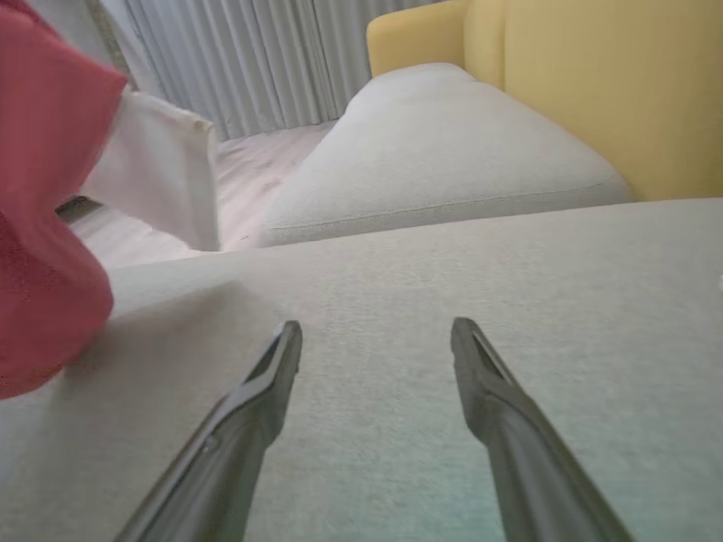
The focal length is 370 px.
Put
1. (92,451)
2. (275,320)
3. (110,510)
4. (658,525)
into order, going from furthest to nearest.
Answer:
(275,320)
(92,451)
(110,510)
(658,525)

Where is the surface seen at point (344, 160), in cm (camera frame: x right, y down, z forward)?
(-3.1, -19.9, 69.3)

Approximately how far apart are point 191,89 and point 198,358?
13.349 ft

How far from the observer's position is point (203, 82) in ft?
11.700

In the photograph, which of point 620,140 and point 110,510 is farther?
point 620,140

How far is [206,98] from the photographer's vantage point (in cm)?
363.4

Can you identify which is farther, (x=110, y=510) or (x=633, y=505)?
(x=110, y=510)

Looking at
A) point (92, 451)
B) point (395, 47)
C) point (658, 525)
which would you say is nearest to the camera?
point (658, 525)

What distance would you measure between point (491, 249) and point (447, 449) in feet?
0.608

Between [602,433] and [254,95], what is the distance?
13.025 ft

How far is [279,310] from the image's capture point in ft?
0.881

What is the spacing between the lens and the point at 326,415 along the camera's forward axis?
0.592 feet

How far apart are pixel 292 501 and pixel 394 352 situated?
92 millimetres

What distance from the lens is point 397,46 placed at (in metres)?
2.472

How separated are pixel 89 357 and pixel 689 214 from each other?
1.594 ft

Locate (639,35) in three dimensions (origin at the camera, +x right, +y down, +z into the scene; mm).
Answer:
(378, -321, 505)

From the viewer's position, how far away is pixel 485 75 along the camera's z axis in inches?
64.81

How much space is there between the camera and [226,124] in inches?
146.37

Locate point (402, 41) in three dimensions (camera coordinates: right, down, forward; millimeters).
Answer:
(260, -1448, 2449)

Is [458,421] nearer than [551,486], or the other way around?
[551,486]

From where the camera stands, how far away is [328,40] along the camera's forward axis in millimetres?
3295

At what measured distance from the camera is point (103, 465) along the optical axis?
0.593 ft

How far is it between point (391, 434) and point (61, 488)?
0.165 meters
